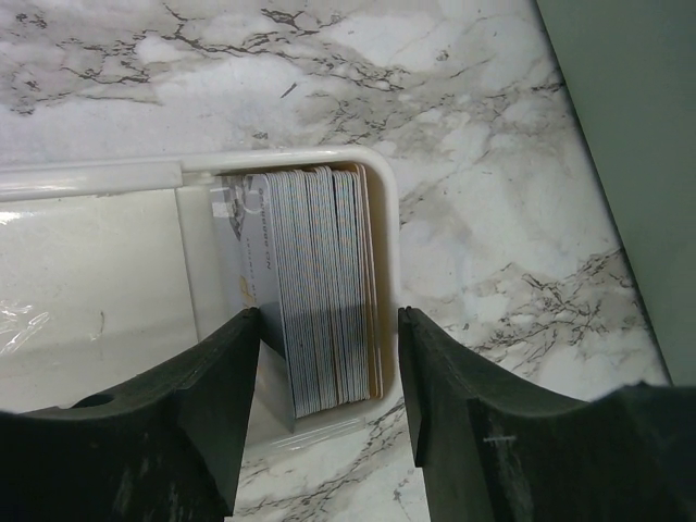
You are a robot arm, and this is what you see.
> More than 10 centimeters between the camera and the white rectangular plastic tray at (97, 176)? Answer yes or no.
yes
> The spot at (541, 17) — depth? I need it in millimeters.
About 229 millimeters from the camera.
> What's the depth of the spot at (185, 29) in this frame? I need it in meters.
Maybe 0.163 meters.
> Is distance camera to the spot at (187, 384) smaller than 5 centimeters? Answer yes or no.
no
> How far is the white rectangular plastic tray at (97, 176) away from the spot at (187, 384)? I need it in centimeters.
approx 11.1 centimeters
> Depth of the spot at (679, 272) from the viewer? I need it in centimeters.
I'd estimate 25.7 centimeters.
